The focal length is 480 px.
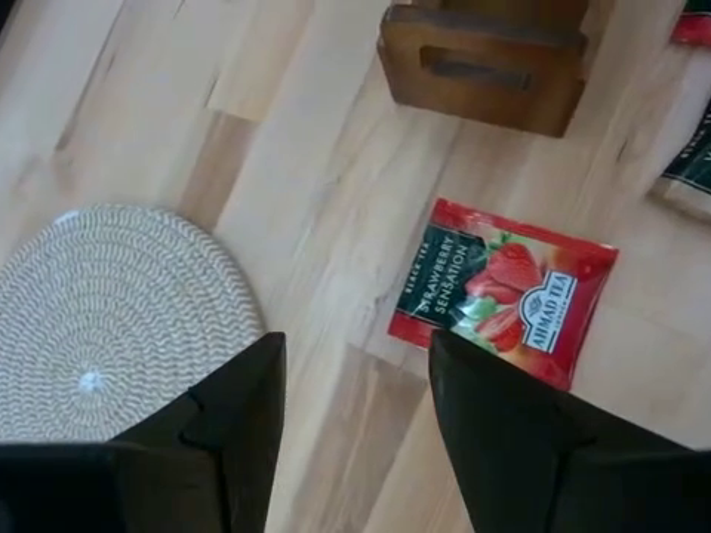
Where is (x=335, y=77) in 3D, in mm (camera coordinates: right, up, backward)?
(-11, 97, -247)

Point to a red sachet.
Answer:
(502,290)

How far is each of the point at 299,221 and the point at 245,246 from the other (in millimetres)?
32

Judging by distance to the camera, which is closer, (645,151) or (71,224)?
(645,151)

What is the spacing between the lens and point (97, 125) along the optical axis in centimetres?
28.1

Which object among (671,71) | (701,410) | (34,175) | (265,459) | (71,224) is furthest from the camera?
(34,175)

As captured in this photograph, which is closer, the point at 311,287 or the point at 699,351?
the point at 699,351

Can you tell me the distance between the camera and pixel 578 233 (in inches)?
8.19

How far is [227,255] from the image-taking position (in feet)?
0.802

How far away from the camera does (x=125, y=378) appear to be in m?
0.240

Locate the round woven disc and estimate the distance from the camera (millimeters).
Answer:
[99,317], 249 millimeters

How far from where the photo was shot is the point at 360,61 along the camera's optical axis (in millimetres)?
245

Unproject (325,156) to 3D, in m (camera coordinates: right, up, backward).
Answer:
(-0.016, 0.055, -0.241)

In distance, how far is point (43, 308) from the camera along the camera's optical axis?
25.9 cm

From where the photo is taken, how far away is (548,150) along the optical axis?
216 millimetres

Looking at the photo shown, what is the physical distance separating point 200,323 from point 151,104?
136 millimetres

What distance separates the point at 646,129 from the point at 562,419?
185 mm

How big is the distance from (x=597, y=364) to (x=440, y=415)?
12.6 centimetres

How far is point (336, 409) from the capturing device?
0.721 feet
